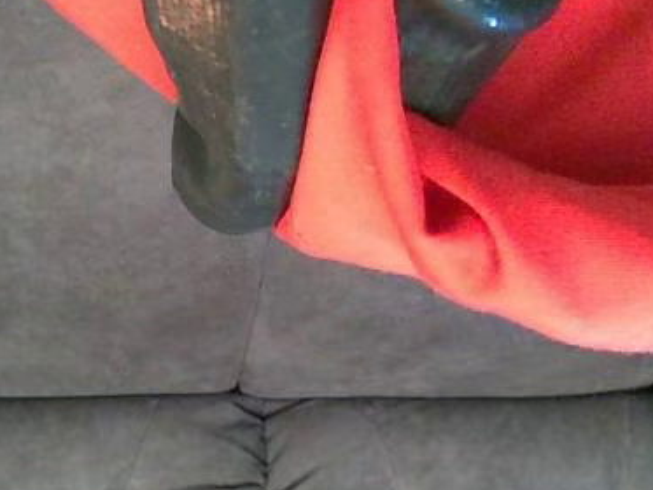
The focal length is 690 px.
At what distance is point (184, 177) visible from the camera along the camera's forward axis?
0.086 m

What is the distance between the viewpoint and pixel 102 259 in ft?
1.674

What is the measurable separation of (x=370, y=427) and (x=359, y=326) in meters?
0.159

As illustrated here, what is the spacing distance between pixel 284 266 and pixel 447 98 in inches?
19.51

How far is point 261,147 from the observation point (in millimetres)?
66

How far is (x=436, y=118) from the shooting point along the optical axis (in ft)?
0.221

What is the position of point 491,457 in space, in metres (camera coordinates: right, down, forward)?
(0.170, 0.221, 0.719)

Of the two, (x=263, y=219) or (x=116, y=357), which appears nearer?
(x=263, y=219)

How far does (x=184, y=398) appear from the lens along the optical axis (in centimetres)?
71.0

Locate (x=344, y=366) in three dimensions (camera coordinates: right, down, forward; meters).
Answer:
(0.016, 0.119, 0.674)

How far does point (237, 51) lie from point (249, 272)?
50.9 centimetres

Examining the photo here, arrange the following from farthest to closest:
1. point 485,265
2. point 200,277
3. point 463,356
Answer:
point 463,356
point 200,277
point 485,265

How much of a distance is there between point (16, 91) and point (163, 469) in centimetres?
42.1

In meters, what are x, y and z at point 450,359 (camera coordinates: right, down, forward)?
(0.119, 0.111, 0.672)

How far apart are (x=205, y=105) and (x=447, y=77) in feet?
0.072

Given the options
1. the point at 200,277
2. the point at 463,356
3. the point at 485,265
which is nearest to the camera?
the point at 485,265

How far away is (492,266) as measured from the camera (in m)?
0.062

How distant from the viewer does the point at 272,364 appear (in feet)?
2.238

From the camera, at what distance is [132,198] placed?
472mm

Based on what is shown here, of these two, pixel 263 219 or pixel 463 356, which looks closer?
pixel 263 219

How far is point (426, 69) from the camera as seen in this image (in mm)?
62

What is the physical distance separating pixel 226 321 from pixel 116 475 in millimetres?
202

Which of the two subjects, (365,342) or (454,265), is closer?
(454,265)
